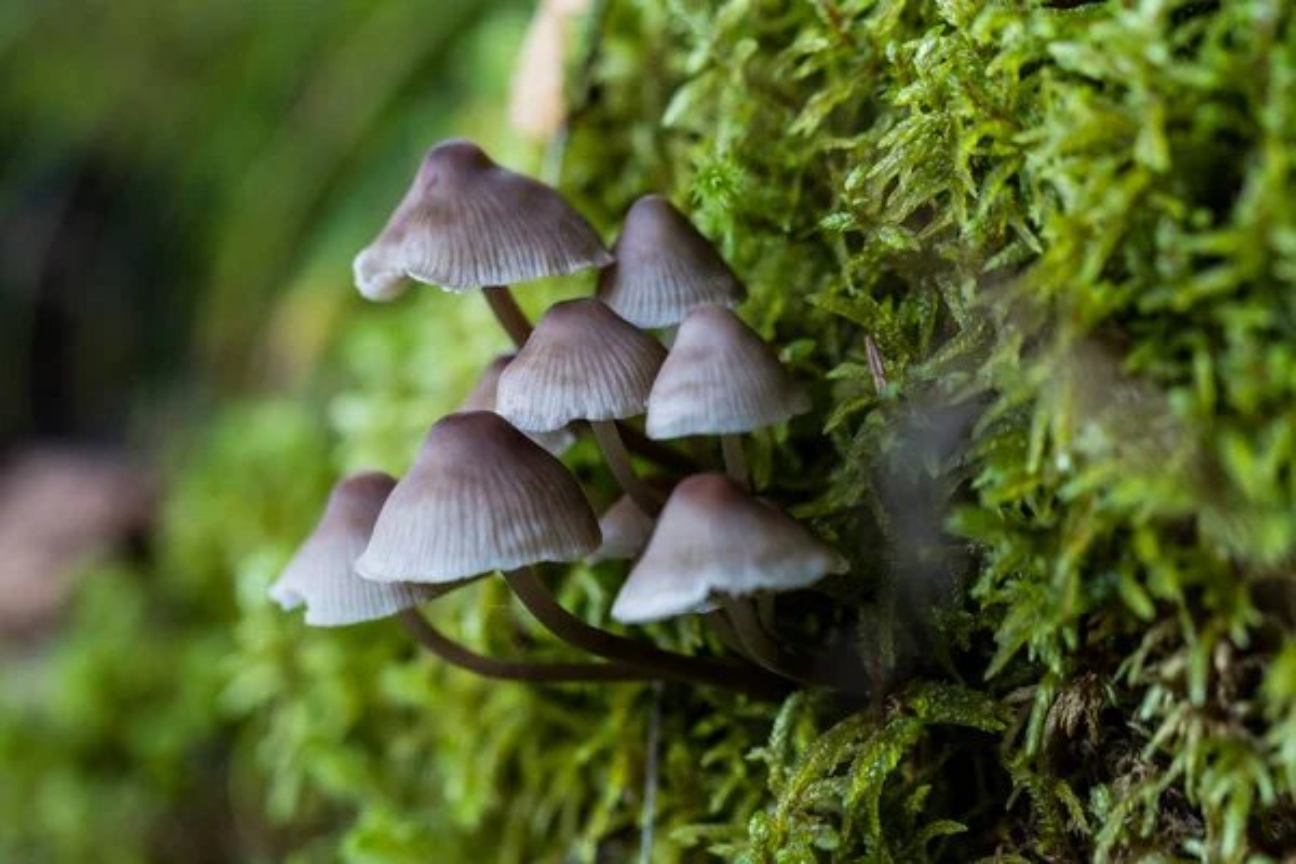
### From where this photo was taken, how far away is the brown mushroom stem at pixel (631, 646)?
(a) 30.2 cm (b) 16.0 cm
b

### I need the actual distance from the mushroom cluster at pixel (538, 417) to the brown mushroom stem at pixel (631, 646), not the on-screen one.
2.5 cm

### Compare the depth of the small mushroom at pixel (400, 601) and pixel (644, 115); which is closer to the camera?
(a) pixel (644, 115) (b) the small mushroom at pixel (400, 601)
b

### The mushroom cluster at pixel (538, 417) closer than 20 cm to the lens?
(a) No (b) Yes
b

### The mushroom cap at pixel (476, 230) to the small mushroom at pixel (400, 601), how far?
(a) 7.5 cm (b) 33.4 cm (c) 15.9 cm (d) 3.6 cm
d

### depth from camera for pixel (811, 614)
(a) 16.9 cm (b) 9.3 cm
a

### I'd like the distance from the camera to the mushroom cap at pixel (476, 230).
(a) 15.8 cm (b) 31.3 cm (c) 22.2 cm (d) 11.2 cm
a

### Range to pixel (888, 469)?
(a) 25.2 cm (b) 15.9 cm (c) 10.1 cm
b

